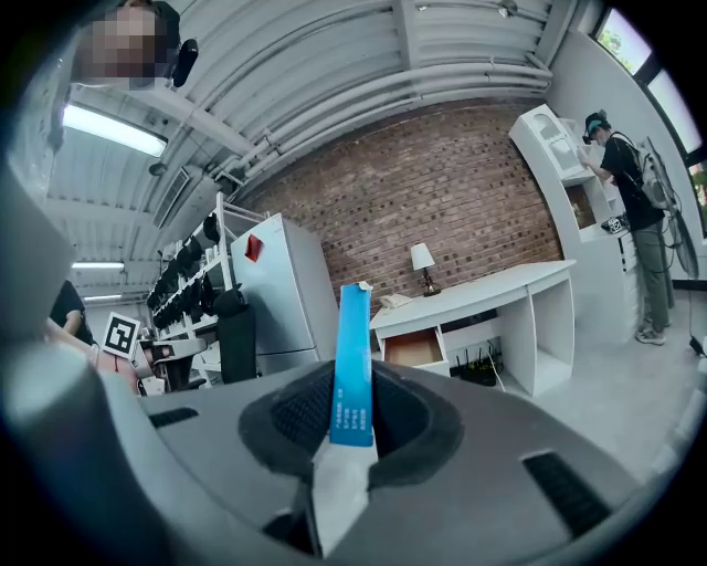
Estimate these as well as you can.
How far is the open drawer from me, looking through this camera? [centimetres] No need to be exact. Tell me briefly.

Estimated at 85 centimetres.

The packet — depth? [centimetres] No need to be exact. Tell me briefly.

Roughly 10 centimetres from the viewpoint.

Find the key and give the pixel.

I can't answer that: there isn't a key in the photo.

